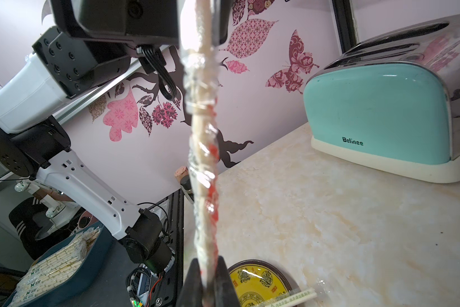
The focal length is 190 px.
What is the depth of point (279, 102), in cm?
68.1
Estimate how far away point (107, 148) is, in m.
0.677
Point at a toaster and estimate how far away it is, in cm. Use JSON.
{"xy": [395, 100], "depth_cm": 28.4}
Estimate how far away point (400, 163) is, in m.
0.325
